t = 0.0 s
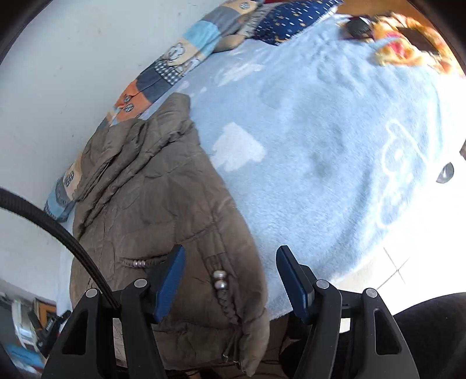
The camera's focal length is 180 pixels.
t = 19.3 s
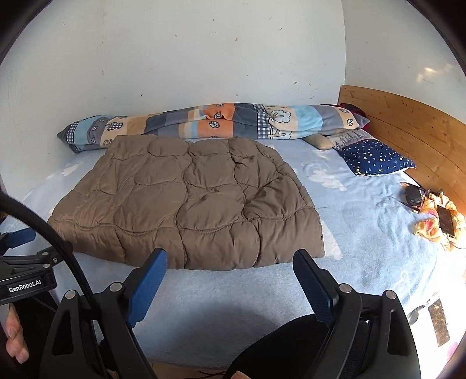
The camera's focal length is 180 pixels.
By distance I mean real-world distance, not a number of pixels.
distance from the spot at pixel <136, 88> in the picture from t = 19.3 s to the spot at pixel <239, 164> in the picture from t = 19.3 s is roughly 49.8 inches
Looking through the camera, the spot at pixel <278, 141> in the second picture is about 32.7 inches away.
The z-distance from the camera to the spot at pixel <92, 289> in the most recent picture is 8.2 inches.
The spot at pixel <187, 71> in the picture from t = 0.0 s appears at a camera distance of 25.1 inches.
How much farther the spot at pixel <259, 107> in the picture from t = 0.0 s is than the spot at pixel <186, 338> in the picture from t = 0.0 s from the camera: 3.6 inches.
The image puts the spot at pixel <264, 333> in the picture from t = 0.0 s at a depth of 5.2 inches.
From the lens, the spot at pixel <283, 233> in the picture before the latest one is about 6.8 inches away.
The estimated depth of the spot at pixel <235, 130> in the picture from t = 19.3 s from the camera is 32.2 inches.
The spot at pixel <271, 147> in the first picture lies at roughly 8.5 inches from the camera.
